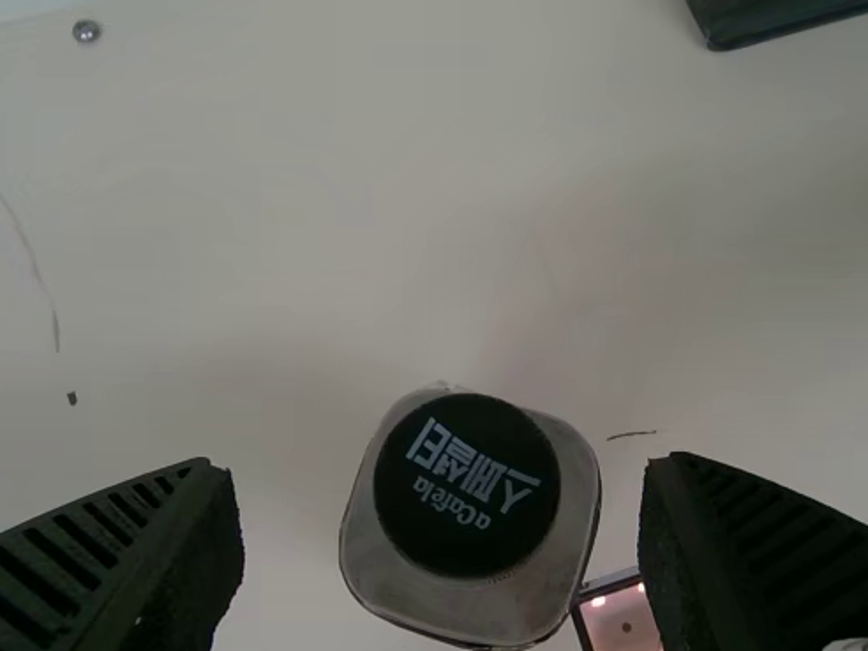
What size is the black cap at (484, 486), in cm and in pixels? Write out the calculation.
Physical size: about 3.8 cm
Edge pixels: (374, 486), (558, 486)
Apparent size = 558 - 374 = 184 px
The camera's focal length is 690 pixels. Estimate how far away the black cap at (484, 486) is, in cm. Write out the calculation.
Distance from the camera = focal length * physical size / apparent size = 690 * 3.8 / 184 = 14.2 cm
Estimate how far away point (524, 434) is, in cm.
14.5
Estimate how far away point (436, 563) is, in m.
0.139
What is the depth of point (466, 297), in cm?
33.1
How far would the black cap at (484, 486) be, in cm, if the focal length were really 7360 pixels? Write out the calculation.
Distance from the camera = focal length * physical size / apparent size = 7360 * 3.8 / 184 = 152.0 cm
